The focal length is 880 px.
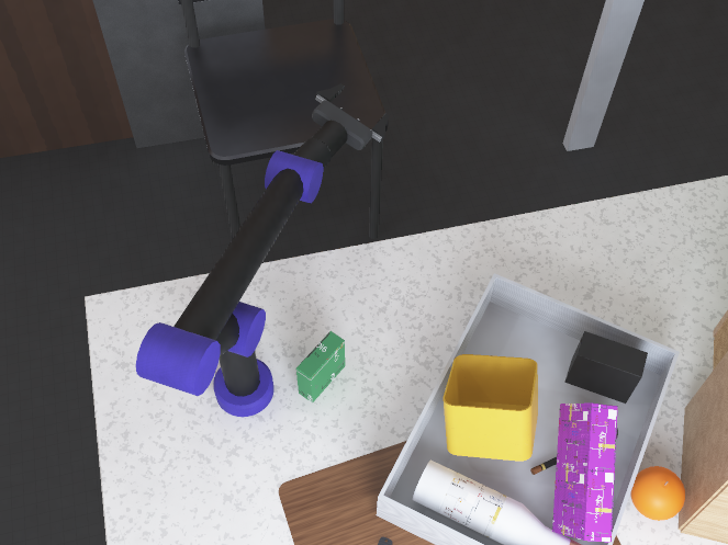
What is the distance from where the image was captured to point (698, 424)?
1.220m

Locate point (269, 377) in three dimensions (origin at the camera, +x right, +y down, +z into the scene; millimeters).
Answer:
(-138, 154, 1295)

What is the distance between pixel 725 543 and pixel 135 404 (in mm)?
865

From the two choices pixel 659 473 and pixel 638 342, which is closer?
pixel 659 473

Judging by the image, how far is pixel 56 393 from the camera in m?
2.233

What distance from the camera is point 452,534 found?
1130 mm

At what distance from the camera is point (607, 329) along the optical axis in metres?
1.314

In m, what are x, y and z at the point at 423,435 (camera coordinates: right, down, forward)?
(0.087, 0.239, 1.280)

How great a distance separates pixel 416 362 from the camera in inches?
53.21

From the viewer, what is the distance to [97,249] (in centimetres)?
247.6

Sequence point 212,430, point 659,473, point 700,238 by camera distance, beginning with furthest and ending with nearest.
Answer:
point 700,238, point 212,430, point 659,473

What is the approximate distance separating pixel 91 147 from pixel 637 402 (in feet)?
6.324

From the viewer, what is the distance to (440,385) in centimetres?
125.3

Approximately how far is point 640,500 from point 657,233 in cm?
51.0

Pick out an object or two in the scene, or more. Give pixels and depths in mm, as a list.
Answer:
- bin [491, 392]: 1278 mm
- box [585, 472]: 1097 mm

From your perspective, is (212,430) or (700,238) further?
(700,238)

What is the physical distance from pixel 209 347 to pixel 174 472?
34.2 cm

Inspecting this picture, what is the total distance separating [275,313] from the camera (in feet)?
4.584
